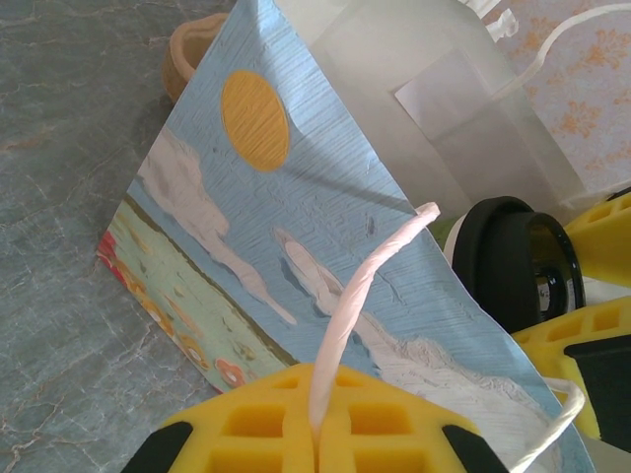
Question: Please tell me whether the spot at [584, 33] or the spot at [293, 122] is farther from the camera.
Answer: The spot at [584, 33] is the farther one.

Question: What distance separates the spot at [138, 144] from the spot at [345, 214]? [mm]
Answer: I get 293 millimeters.

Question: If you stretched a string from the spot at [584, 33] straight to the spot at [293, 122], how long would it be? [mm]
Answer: Roughly 646 millimeters in a straight line.

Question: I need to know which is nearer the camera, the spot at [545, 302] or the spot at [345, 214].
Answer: Should be the spot at [345, 214].

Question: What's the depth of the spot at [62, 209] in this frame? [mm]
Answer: About 295 millimeters.

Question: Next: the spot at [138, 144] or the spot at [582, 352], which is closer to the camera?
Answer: The spot at [582, 352], I think.

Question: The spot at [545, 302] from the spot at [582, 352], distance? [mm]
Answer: Around 59 millimeters, point to point.

